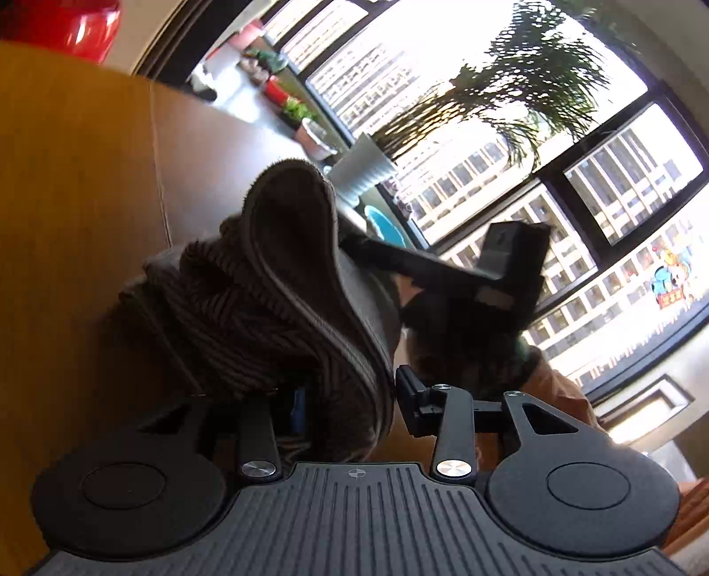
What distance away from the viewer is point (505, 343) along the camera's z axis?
23.4cm

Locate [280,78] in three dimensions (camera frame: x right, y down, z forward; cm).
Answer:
(-67.4, -190.8, 246.2)

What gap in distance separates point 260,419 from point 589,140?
2221mm

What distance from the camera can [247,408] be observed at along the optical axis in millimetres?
85

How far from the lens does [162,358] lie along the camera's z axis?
5.92 inches

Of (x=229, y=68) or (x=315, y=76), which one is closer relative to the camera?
(x=229, y=68)

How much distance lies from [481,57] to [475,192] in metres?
0.916

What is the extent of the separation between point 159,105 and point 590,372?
91.62 inches

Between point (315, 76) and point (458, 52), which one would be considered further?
point (315, 76)

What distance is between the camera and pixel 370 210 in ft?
6.217

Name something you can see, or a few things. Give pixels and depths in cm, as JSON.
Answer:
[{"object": "table", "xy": [80, 199], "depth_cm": 14.5}]

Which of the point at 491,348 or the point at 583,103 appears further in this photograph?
the point at 583,103

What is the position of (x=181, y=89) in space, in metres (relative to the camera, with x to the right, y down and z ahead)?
(-0.846, -0.988, 1.229)

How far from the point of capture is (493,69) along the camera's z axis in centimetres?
150.6

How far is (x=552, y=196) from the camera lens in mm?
1688

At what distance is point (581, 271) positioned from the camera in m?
1.651

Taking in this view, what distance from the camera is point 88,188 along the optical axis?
153mm

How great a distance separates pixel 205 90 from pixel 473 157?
162.3cm
